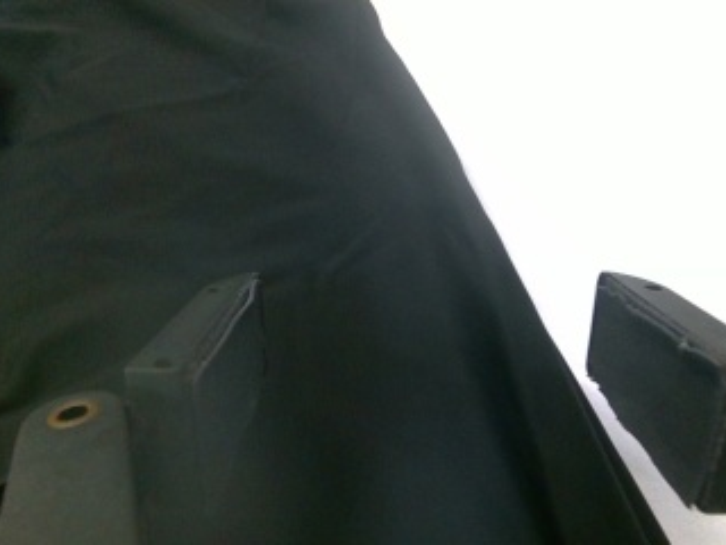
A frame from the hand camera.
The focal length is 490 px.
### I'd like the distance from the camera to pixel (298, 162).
~182 millimetres.

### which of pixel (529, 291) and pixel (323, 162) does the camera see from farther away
Pixel (323, 162).

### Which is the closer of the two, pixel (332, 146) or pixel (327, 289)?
Pixel (327, 289).

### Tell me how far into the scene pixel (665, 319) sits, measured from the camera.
~72 millimetres.

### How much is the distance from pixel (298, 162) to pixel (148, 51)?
~111 millimetres.

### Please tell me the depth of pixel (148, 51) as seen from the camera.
~232 millimetres.

